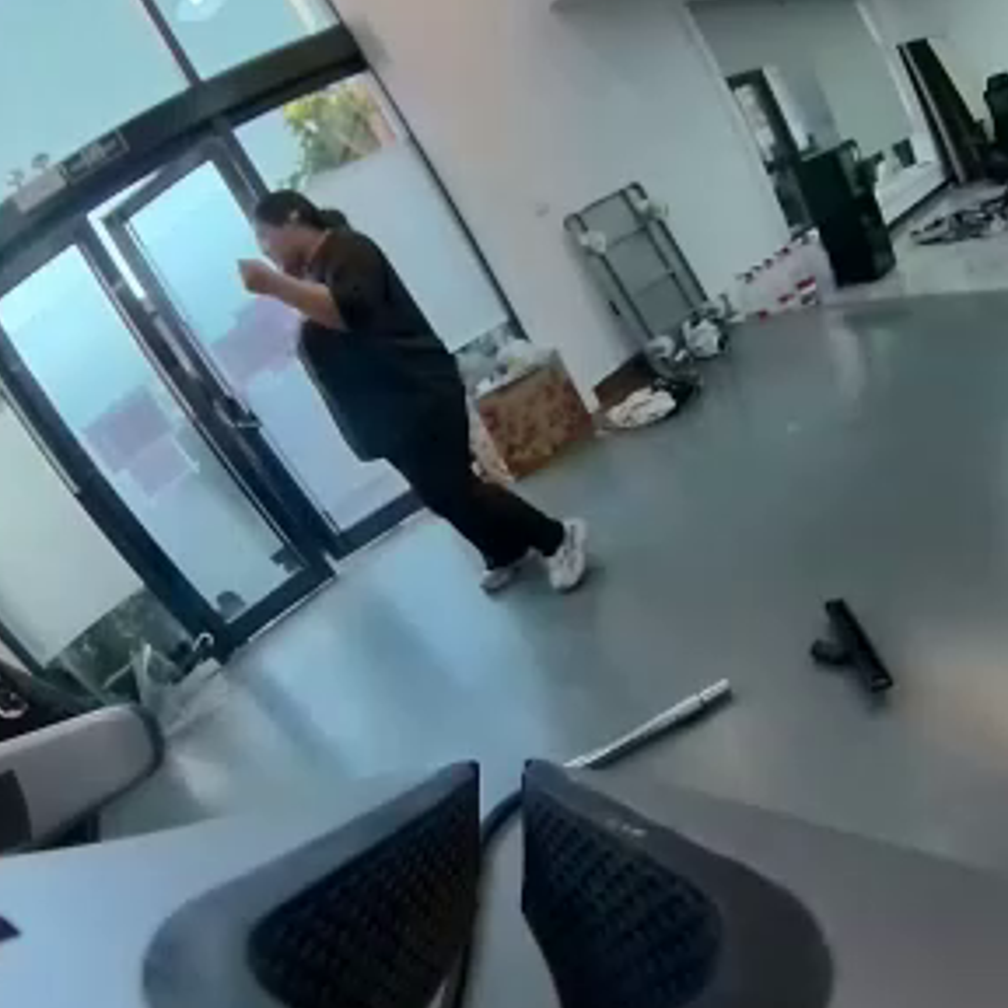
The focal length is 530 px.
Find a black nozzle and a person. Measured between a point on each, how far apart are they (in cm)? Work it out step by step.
Black nozzle: at (848, 645), depth ~ 97.5 cm
Person: at (397, 400), depth ~ 148.3 cm
Difference in the image plane ~ 119.1 cm
Depth difference = 148.3 - 97.5 = 50.8 cm
Straight-line distance = sqrt(difference in the image plane**2 + depth difference**2) = sqrt(119.1**2 + 50.8**2) = 129.5 cm
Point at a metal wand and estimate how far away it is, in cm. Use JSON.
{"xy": [649, 729], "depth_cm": 108.2}
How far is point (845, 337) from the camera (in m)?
2.264
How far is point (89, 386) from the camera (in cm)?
222.8
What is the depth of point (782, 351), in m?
2.502
